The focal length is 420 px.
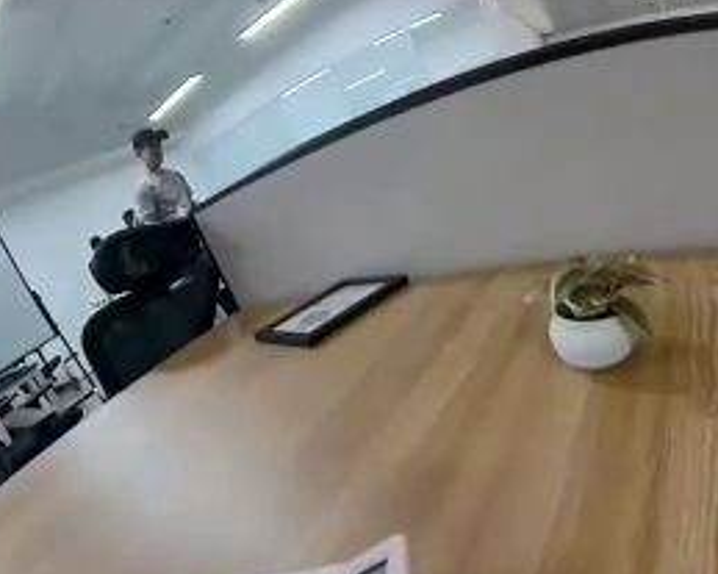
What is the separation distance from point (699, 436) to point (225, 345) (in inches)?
26.29

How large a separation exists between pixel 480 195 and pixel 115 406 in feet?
2.184

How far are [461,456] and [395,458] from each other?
1.87 inches

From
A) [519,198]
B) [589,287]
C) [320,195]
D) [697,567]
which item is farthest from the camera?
[320,195]

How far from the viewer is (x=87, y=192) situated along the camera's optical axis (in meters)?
5.676

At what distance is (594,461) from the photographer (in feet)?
0.696

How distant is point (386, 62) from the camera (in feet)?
16.329

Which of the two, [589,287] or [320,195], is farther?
[320,195]

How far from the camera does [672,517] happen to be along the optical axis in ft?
0.523

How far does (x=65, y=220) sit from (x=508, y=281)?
658.4 cm

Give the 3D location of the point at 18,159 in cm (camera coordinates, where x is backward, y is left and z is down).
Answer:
(-480.2, 444.9, -201.8)

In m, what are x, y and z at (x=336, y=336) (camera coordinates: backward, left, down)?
(-0.548, 0.029, 0.064)

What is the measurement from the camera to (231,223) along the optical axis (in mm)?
860

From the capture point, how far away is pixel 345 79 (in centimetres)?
526.6

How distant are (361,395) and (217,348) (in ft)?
1.391

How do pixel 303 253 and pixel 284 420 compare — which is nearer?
pixel 284 420

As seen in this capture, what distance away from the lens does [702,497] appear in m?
0.162

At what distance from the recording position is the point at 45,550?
0.285 metres

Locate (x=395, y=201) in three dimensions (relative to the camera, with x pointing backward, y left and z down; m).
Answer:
(-0.646, -0.053, -0.128)

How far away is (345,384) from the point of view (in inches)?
16.21

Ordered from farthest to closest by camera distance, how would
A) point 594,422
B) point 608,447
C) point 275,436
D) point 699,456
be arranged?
point 275,436
point 594,422
point 608,447
point 699,456

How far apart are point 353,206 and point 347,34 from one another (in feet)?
17.422

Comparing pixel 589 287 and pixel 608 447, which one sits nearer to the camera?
pixel 608 447
